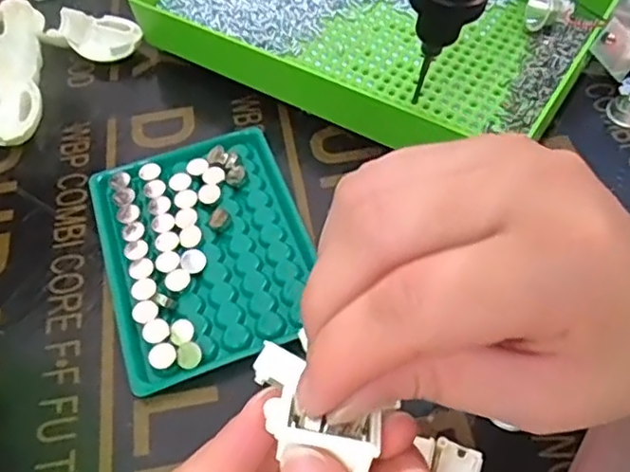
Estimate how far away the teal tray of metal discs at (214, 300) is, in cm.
30.8
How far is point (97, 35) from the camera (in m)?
0.390
